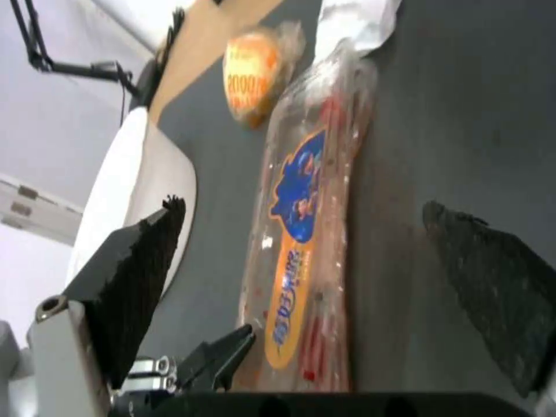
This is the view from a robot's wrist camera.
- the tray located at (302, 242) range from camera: 19.1 centimetres
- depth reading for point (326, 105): 21.5 centimetres
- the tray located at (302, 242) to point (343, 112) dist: 7.9 centimetres
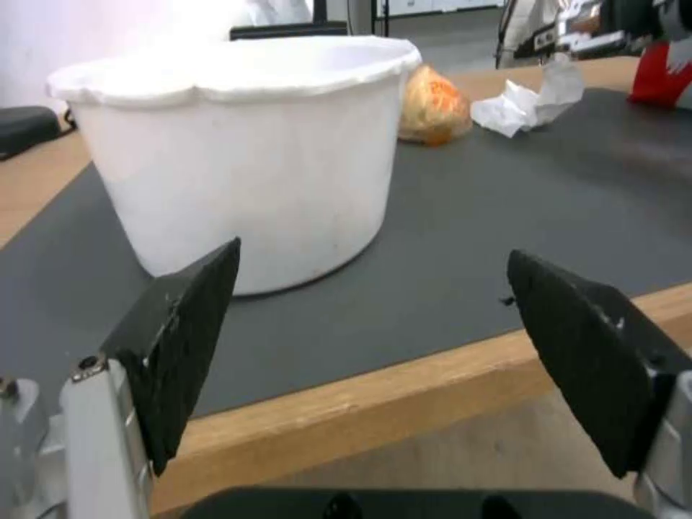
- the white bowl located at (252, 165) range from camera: 15.9 centimetres
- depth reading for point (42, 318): 19.1 centimetres
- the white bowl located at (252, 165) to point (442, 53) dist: 327.6 centimetres
